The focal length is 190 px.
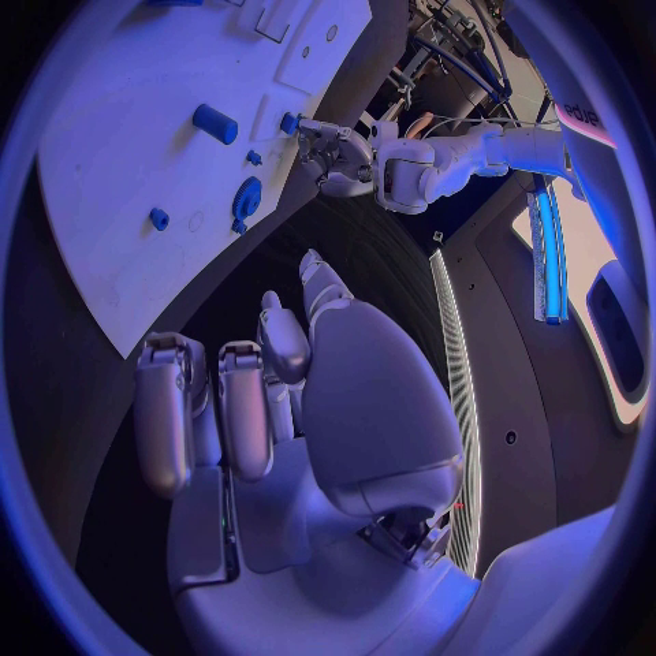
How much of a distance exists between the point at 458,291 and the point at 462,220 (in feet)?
4.010

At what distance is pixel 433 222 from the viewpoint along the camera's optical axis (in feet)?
7.306

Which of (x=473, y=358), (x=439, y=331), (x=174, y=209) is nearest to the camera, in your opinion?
(x=174, y=209)

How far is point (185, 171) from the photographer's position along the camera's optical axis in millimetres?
113

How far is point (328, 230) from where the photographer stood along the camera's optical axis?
1.225 meters

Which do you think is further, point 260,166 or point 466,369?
point 466,369

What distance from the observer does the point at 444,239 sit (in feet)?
7.537

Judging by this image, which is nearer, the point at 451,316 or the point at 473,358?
the point at 473,358

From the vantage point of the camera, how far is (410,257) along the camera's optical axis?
2.013 m

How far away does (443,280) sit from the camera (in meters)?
2.016

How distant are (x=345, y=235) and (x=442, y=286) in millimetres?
1489

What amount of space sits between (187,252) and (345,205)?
1680 millimetres

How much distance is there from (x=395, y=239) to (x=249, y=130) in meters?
2.127

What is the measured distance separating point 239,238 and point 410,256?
2171 mm

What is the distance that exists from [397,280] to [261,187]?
4.773 feet

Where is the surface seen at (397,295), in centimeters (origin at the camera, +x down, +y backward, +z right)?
(-21.1, -140.3, 59.4)

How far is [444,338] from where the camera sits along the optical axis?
158.7 cm

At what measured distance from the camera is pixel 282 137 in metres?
0.212

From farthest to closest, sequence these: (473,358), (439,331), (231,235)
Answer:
(439,331) → (473,358) → (231,235)

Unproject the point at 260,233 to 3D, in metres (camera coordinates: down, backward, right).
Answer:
(-0.191, -0.420, -0.157)

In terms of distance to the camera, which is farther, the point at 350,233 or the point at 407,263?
the point at 407,263

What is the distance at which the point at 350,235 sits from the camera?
137.6 cm

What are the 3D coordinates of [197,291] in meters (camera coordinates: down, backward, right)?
(-0.052, -0.277, -0.222)
